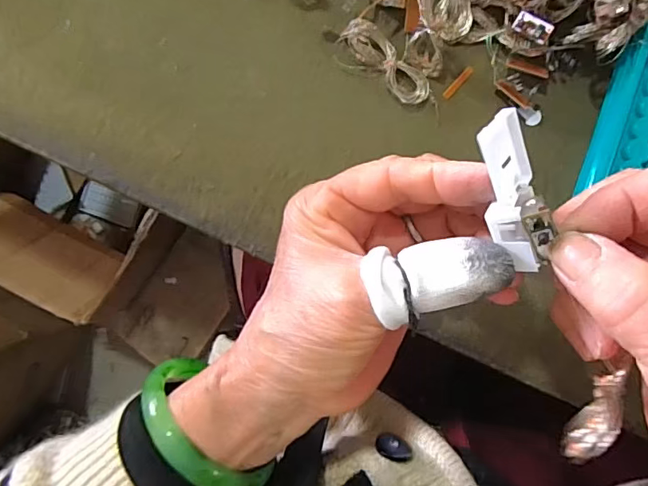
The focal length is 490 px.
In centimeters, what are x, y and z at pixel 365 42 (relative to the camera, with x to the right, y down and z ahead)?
(2.2, -10.7, 25.4)

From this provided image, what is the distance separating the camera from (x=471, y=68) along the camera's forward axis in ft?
0.85

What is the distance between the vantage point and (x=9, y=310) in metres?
0.85

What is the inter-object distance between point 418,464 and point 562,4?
0.26m

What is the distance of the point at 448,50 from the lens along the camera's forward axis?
0.26m

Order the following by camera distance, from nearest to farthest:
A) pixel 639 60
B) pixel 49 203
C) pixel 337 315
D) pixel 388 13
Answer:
pixel 337 315 < pixel 639 60 < pixel 388 13 < pixel 49 203

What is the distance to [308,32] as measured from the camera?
267 millimetres

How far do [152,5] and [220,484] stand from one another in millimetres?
252

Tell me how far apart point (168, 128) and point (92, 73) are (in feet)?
0.18

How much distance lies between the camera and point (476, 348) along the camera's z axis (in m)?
0.26

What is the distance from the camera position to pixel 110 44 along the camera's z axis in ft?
0.91

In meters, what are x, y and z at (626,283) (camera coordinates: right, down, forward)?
(0.086, 0.011, 0.137)

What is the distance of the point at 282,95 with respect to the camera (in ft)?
0.87

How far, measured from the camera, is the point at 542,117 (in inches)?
10.14

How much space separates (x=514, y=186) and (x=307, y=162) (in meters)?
0.13

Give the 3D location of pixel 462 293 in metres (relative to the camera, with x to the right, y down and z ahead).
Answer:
(0.048, 0.017, 0.170)

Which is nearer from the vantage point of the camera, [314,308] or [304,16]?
[314,308]

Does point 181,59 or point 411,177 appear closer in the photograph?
point 411,177

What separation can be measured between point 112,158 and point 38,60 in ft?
0.24

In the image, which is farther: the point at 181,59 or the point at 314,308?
the point at 181,59

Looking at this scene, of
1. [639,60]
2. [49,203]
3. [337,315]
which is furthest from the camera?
[49,203]

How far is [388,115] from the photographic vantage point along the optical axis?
0.27 meters

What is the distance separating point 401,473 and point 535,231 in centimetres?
17.3
